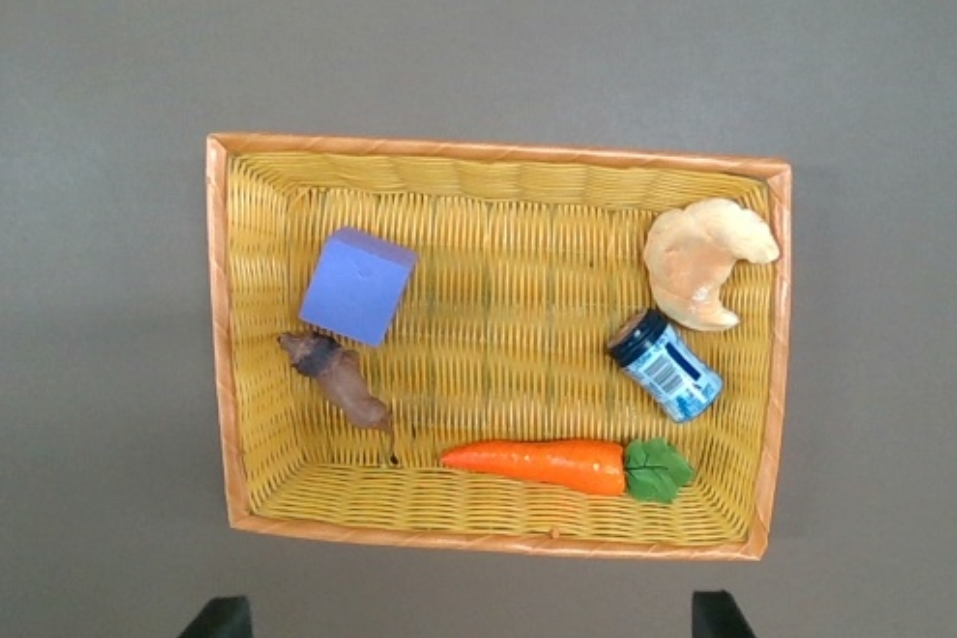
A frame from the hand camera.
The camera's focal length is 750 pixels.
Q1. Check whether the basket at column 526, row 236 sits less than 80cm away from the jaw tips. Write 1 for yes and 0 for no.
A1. 1

